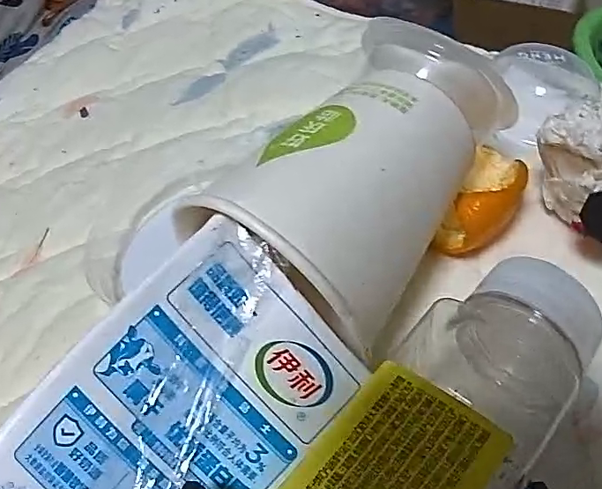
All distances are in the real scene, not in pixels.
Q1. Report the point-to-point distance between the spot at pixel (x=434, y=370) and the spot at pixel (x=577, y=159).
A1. The spot at pixel (x=434, y=370) and the spot at pixel (x=577, y=159) are 0.103 m apart.

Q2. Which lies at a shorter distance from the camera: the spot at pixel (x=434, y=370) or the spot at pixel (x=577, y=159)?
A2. In this photo, of the spot at pixel (x=434, y=370) and the spot at pixel (x=577, y=159), the one closer to the camera is the spot at pixel (x=434, y=370).

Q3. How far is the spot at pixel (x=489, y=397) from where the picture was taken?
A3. The depth of the spot at pixel (x=489, y=397) is 0.112 m.

